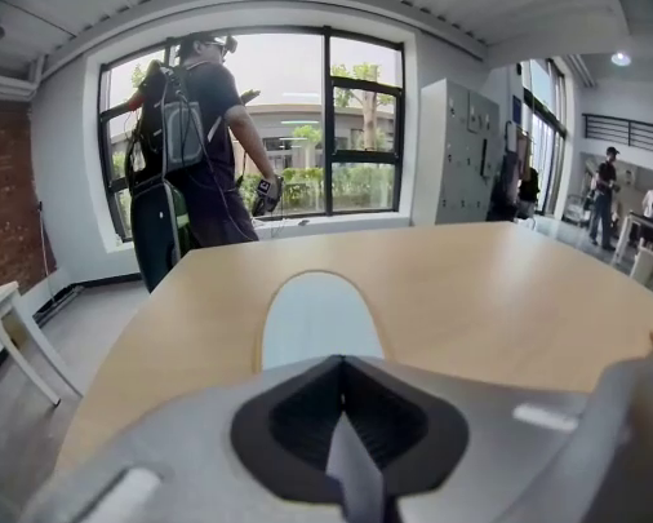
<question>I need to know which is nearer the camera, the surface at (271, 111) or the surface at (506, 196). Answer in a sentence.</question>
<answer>The surface at (271, 111) is closer to the camera.</answer>
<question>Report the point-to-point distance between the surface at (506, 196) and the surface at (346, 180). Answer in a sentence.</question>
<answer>They're about 7.3ft apart.</answer>
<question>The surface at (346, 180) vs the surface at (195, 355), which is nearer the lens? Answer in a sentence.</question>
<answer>That would be the surface at (195, 355).</answer>
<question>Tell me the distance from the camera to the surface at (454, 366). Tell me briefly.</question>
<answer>0.4ft from the camera.</answer>
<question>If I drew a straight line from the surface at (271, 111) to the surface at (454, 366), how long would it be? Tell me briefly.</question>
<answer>About 7.6ft.</answer>
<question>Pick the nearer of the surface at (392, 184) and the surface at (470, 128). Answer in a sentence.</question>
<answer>It looks like the surface at (470, 128) is nearer.</answer>
